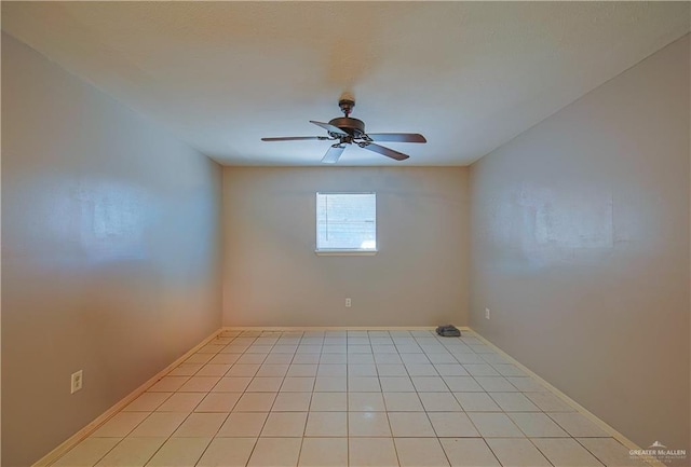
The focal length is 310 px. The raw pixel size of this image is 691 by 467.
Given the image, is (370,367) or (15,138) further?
(370,367)

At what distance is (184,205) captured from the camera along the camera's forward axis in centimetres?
328

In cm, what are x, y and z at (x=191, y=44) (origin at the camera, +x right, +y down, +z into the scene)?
(-79, -96, 160)

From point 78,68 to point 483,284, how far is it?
4.15 meters

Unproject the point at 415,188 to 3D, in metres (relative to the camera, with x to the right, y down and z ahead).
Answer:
(0.97, -0.63, 4.35)

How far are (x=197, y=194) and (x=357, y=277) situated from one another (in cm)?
228

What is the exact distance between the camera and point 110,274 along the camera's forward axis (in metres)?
2.21

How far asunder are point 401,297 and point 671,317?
2879mm

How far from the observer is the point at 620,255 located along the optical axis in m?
1.91

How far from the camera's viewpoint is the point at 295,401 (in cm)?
240

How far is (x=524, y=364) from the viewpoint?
115 inches

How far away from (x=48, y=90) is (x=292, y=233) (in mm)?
2851

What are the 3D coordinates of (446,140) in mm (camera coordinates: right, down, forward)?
(1030, -947, 3193)

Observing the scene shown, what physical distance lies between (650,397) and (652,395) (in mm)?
22

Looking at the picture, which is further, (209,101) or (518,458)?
(209,101)

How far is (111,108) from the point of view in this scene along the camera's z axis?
2.23m

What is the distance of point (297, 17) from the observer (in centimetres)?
141

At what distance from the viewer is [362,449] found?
1.85 metres

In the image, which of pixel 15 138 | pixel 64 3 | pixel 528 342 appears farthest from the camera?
pixel 528 342

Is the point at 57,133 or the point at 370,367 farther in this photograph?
the point at 370,367

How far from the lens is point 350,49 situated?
5.40ft

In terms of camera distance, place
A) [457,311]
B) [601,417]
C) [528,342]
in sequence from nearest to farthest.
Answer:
1. [601,417]
2. [528,342]
3. [457,311]

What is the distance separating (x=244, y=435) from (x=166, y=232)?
191 cm
